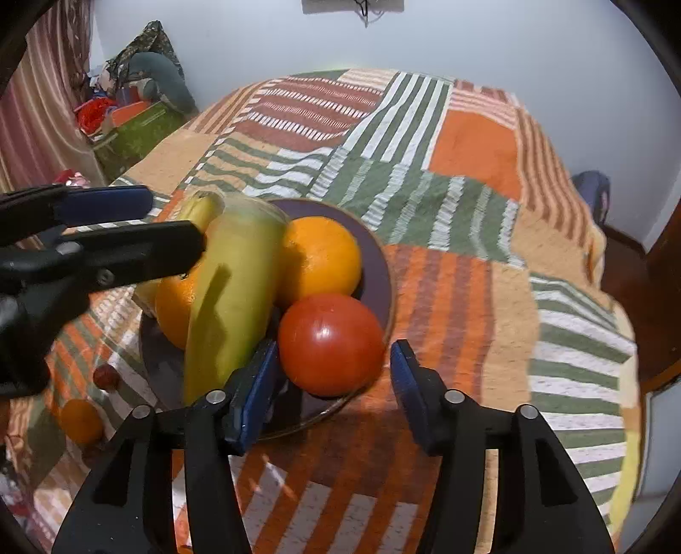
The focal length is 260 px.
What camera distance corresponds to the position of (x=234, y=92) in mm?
356

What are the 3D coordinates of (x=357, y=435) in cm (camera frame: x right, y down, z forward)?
(1.3, 7.8, 11.8)

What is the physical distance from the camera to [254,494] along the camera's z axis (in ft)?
0.330

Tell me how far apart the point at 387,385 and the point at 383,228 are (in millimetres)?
144

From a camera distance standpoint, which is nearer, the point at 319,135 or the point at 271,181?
the point at 271,181

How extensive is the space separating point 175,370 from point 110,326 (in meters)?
0.089

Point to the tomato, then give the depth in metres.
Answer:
(331, 344), 0.098 metres

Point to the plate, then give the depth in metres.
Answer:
(378, 272), 0.167 metres

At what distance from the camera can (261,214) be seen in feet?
0.347

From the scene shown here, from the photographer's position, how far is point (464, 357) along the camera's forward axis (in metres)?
0.134

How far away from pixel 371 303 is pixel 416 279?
0.139 feet

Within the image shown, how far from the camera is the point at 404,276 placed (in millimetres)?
181

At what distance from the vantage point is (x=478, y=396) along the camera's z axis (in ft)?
0.393

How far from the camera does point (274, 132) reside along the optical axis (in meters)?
0.301

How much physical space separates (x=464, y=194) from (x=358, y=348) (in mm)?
211

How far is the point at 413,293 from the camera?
0.558 ft

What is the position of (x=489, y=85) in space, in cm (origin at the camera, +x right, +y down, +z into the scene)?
(64.7, -81.3, 70.3)

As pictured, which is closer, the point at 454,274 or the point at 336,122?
the point at 454,274
